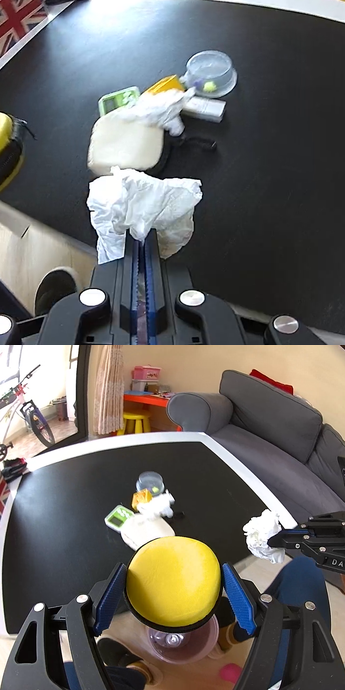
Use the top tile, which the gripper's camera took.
How wide do my fingers need to spread to hold the lidded cup at [212, 72]?
5.9 cm
which one is more distant the crumpled tissue at [147, 204] or the pouch at [125, 146]
the pouch
